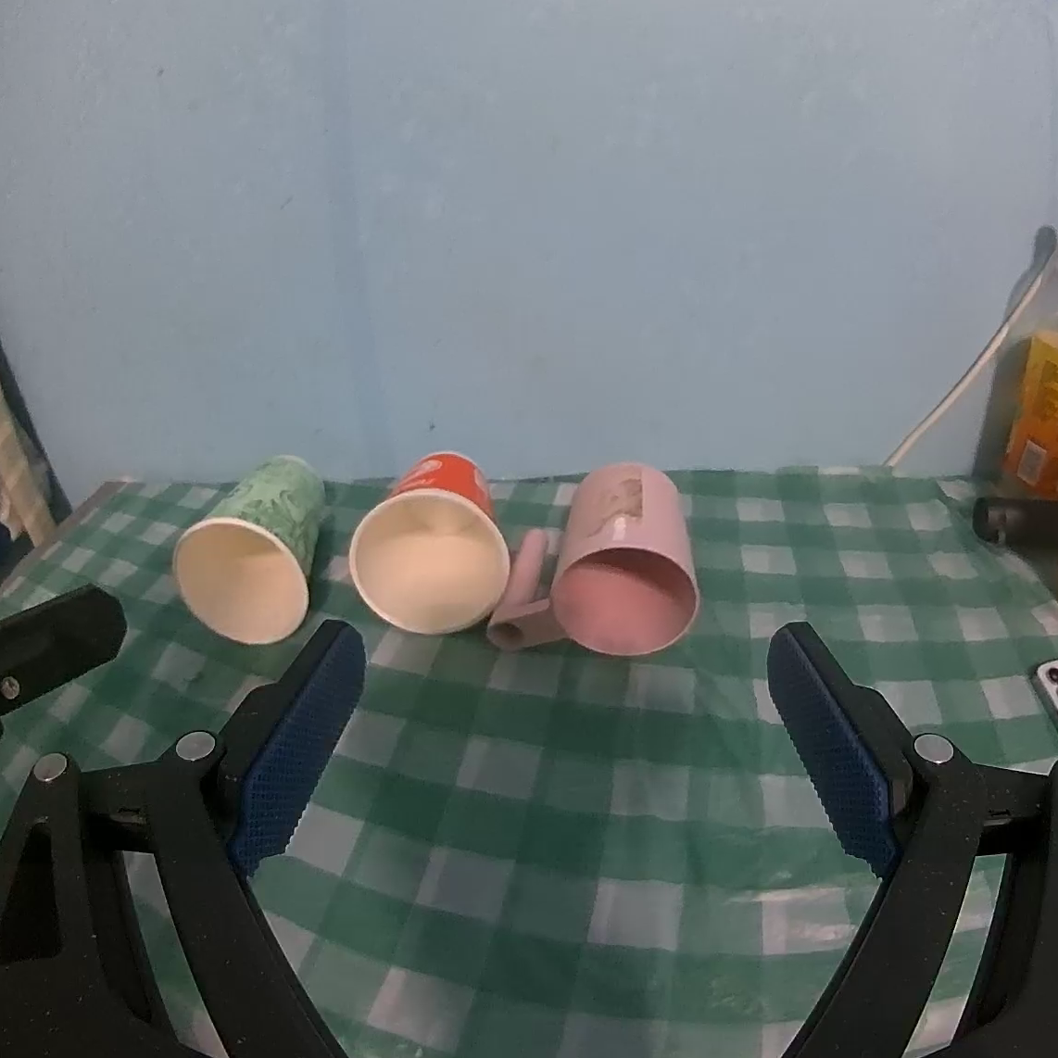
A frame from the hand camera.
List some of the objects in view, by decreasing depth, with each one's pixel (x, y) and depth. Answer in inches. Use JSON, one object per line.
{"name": "red paper cup", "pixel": [433, 557], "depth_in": 13.6}
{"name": "green paper cup", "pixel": [242, 570], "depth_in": 13.0}
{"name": "pink mug", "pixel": [623, 583], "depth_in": 12.5}

